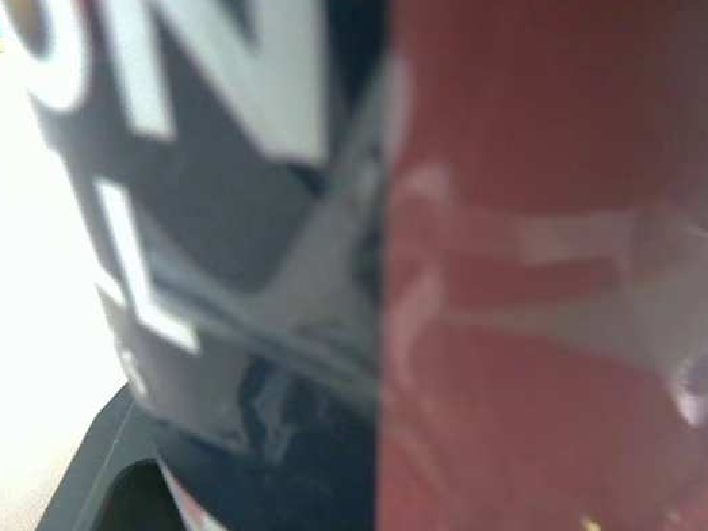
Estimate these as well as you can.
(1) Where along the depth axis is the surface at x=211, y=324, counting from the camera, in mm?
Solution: Depth: 49 mm.
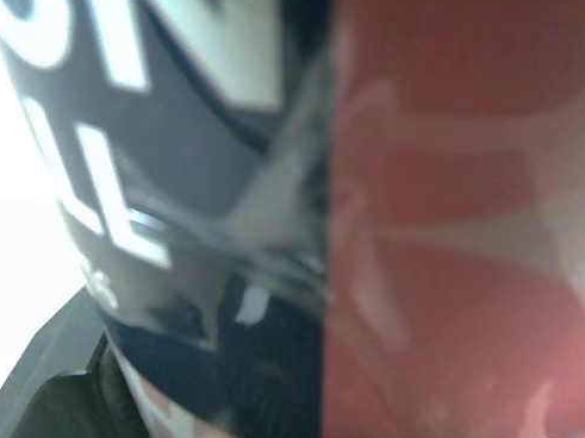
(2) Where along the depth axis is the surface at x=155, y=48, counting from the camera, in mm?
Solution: Depth: 41 mm.
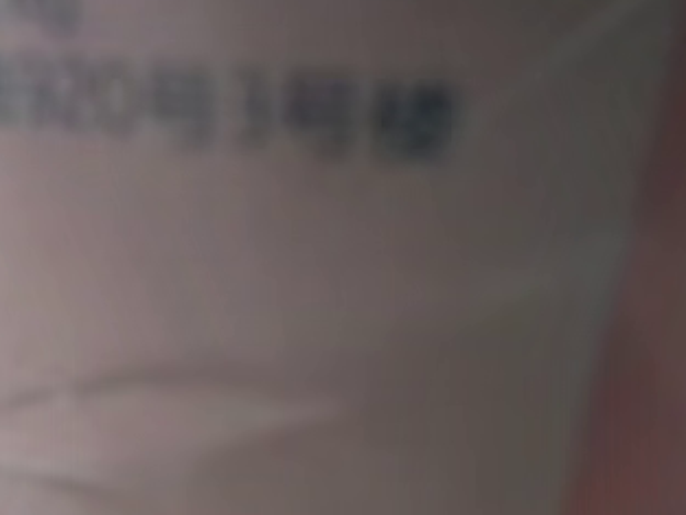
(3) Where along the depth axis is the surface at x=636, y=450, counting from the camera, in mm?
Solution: Depth: 110 mm.
